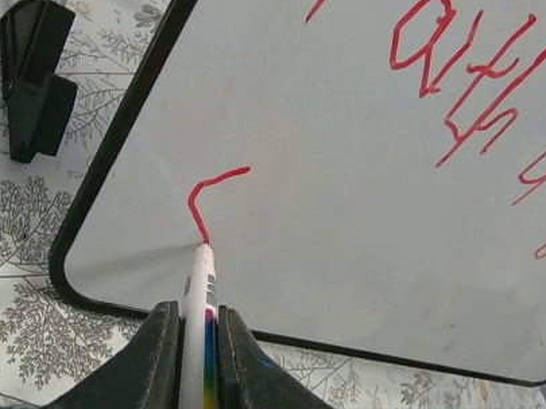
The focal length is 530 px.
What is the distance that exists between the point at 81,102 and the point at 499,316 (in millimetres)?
283

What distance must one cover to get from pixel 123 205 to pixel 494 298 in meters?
0.242

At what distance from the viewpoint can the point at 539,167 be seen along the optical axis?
26.7cm

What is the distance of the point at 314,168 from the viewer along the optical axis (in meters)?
0.213

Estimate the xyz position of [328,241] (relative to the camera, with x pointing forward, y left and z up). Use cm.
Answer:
(24.4, -2.4, -1.7)

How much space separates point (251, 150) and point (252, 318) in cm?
10.0

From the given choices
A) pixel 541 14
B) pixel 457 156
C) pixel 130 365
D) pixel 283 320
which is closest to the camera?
pixel 130 365

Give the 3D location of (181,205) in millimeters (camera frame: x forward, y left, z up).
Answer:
(198, 35, 0)

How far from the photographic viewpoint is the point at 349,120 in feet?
0.674

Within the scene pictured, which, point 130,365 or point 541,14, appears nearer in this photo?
point 130,365

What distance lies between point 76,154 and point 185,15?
0.363 feet

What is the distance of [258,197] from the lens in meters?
0.211

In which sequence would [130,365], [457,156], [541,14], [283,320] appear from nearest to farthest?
[130,365] < [541,14] < [457,156] < [283,320]

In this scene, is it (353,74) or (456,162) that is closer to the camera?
(353,74)

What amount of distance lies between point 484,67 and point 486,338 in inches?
8.40

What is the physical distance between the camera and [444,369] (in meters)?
0.375

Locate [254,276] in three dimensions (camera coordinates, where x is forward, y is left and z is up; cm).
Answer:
(24.0, 0.9, -3.3)

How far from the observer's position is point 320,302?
0.272 metres

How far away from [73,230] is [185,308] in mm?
67

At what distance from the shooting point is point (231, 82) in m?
0.176

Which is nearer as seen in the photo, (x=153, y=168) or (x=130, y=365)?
(x=130, y=365)

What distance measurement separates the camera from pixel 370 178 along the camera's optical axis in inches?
9.00

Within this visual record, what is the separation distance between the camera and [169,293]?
0.227 m
